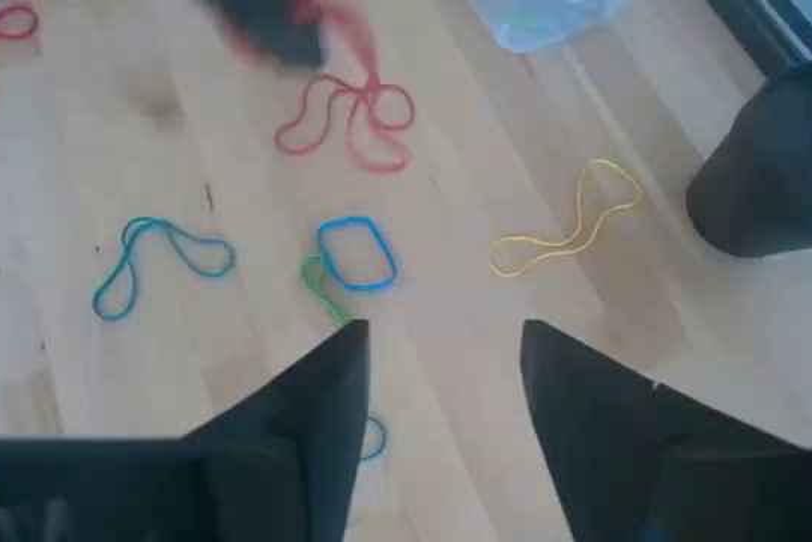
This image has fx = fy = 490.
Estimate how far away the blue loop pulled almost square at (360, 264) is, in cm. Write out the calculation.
True size ≈ 6.2 cm
Edges: (338, 219), (374, 291)
Apparent size = sqrt((374 - 338)^2 + (291 - 219)^2) = 80 px
Distance = focal length * true size / apparent size = 490 * 6.2 / 80 = 38.0 cm
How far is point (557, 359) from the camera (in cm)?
8.6
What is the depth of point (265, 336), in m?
0.342
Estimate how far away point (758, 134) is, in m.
0.302
